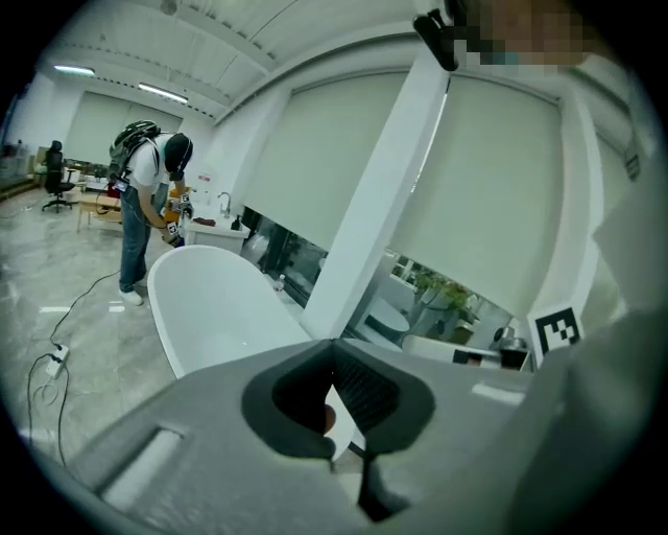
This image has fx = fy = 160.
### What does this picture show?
It shows a bright white room with a white bathtub and a person with a backpack leaning over a sink, seen from behind a gripper.

### the tub at x=214, y=312 or point x=347, y=302 nearer to camera
Point x=347, y=302

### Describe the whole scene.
A wide-angle view past a grey gripper shows a bright room with a shiny floor, a white bathtub and large windows with pale blinds partly lowered. On the left, a person in a white top, jeans and a dark cap, wearing a backpack, bends over near a sink. Behind them are a black office chair and a desk, and a power strip with black cables lies on the floor.

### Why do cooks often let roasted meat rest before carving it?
Resting helps the meat keep more of its juices when it is cut.

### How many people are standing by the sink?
There is one person by the sink.

